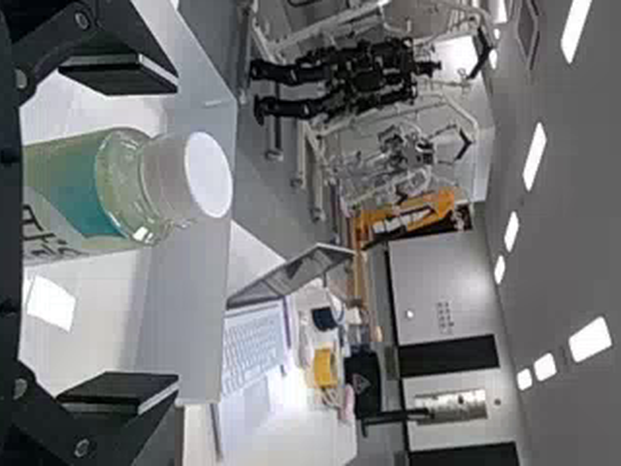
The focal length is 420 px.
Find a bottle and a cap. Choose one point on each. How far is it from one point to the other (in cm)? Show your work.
Bottle: pixel (121, 187), depth ≈ 17.0 cm
Cap: pixel (187, 173), depth ≈ 17.4 cm
Offset across the image ≈ 2.6 cm
Depth offset = 17.4 − 17.0 = 0.4 cm
Distance = √(offset across the image² + depth offset²) = √(2.6² + 0.4²) = 2.6 cm
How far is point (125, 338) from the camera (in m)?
0.377
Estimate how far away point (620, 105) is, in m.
3.320
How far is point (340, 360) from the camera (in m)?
1.588
